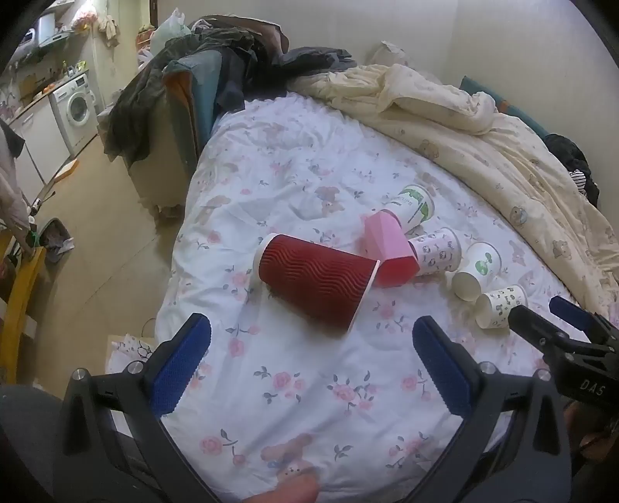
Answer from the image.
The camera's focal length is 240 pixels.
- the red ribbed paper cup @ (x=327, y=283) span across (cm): 8
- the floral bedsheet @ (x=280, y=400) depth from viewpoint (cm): 20
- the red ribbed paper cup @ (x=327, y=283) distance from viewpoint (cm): 23
